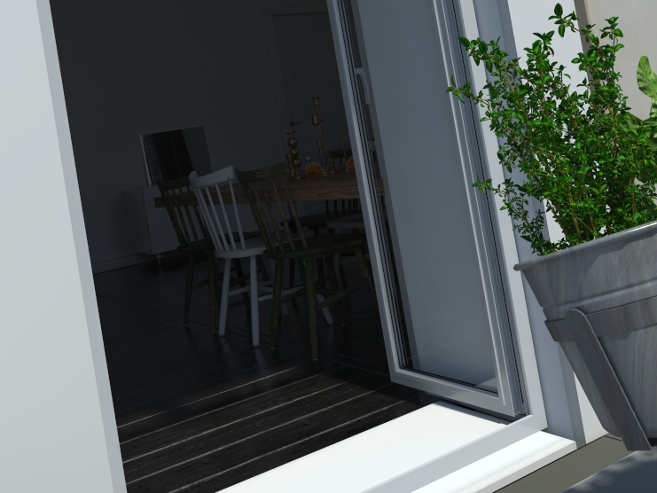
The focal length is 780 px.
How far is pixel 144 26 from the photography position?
758 centimetres

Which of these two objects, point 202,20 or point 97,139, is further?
point 202,20

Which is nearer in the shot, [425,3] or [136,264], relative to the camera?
[136,264]

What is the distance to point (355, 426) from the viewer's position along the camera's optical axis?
8.29ft

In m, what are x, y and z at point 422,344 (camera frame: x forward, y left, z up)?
(15.05, -1.73, -1.78)

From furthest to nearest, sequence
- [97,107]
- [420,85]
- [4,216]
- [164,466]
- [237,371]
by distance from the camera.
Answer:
1. [420,85]
2. [97,107]
3. [237,371]
4. [164,466]
5. [4,216]

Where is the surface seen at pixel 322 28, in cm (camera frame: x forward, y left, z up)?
(878, 6, 250)

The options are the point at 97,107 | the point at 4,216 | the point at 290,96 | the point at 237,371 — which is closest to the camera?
the point at 4,216

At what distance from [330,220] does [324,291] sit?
3.01ft

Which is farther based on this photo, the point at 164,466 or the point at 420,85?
the point at 420,85

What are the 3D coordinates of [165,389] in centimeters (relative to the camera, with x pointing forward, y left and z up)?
(326, 66, -57)

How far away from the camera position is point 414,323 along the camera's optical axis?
49.3 ft

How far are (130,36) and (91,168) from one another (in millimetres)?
1372

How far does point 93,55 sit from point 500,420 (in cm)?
614

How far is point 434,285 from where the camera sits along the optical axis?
15.6 meters

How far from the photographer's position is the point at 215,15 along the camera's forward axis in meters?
8.00

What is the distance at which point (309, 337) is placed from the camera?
3.70 meters

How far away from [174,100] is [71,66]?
1085mm

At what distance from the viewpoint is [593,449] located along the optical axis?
6.95 feet

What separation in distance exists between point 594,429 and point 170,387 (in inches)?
68.1

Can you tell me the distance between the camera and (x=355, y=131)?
2.59m

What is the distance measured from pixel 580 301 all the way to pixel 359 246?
2850mm

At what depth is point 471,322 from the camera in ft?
52.1
